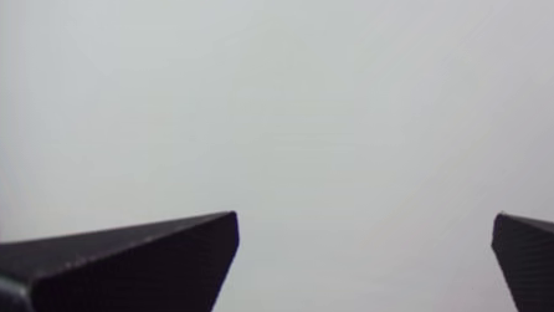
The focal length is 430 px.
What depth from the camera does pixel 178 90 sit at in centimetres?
55.6

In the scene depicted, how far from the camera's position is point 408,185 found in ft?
1.697

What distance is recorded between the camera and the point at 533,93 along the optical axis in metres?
0.456

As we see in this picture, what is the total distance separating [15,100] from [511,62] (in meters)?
0.753

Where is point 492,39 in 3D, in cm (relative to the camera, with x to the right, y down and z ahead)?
(25.4, -13.9, 45.2)

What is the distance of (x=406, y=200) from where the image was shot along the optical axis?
522mm

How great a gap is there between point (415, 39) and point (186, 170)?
34.2 cm

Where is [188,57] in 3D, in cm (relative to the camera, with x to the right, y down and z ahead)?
(-11.8, -12.4, 54.3)

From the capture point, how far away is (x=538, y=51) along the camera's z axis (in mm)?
442

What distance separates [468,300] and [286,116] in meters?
0.359

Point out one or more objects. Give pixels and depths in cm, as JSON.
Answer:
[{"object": "pale wall", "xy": [395, 45], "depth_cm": 48.1}]

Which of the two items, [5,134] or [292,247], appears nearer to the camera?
[292,247]

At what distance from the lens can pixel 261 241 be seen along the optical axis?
57.6cm

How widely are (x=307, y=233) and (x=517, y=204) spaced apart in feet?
0.914

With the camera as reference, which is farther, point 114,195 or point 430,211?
point 114,195

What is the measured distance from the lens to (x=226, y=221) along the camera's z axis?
105 millimetres

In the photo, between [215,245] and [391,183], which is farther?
[391,183]

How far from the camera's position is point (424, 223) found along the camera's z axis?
0.524 metres
